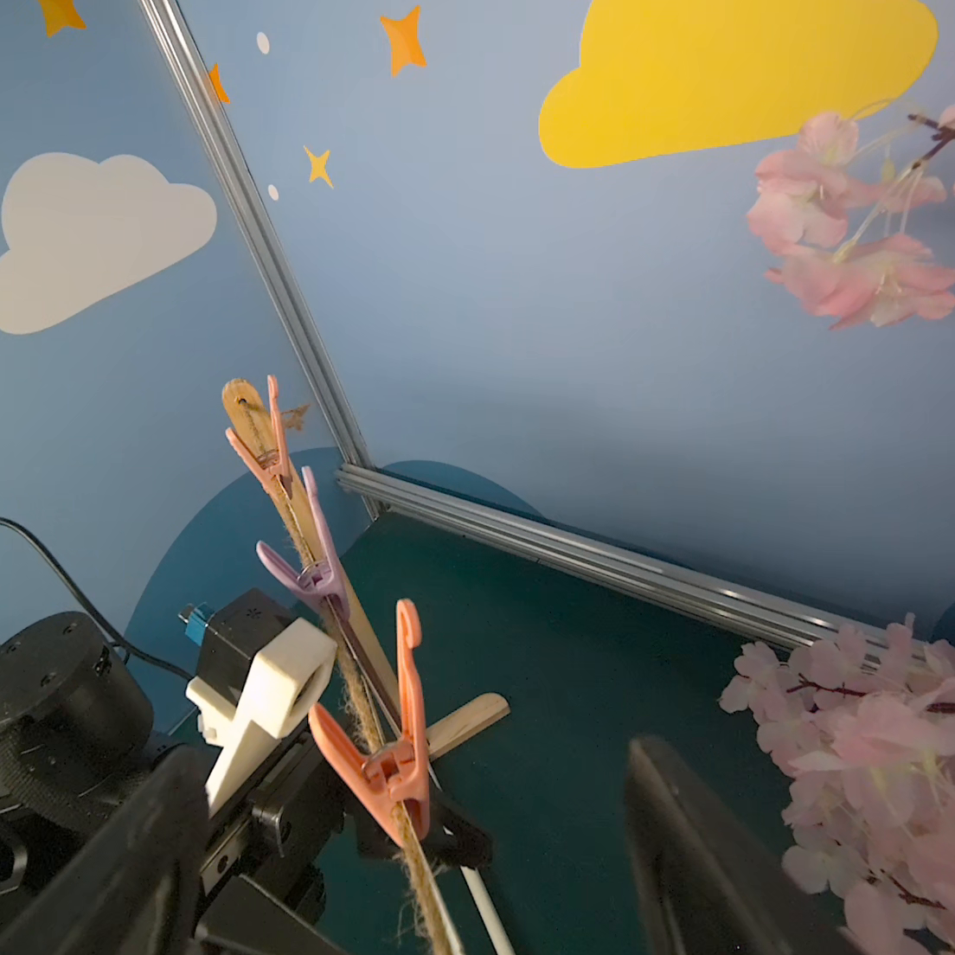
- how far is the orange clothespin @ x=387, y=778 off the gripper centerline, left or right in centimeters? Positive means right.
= -0.6
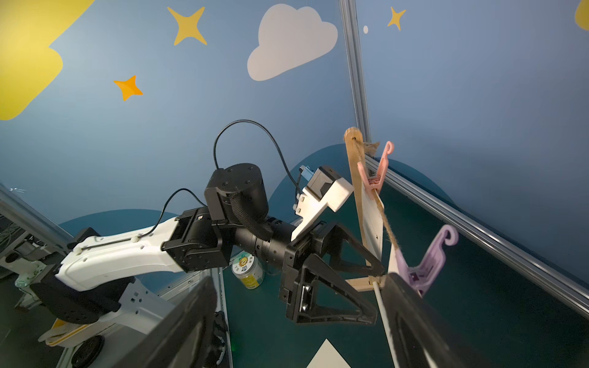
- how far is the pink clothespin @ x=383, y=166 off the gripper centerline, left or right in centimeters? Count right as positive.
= 10.1
